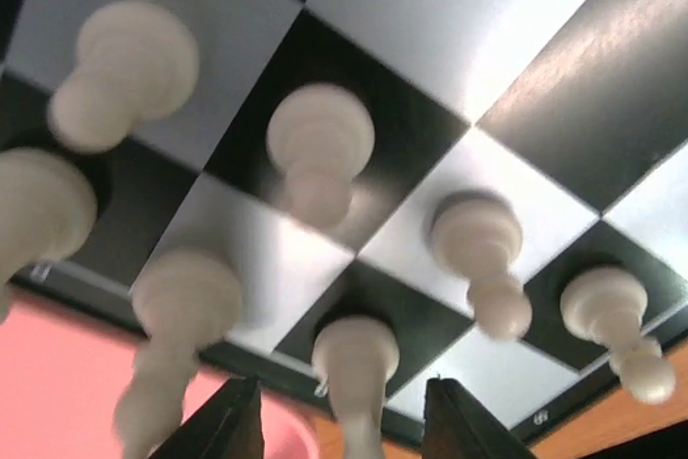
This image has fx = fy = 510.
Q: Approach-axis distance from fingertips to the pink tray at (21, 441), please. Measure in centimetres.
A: about 3.7 centimetres
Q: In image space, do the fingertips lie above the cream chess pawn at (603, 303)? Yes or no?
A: no
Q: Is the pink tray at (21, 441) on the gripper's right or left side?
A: left
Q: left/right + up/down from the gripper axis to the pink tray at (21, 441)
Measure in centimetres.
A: left by 9.6 centimetres and down by 5.0 centimetres
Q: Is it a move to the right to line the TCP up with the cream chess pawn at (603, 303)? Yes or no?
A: yes
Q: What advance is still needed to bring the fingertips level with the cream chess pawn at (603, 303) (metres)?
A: about 0.009 metres
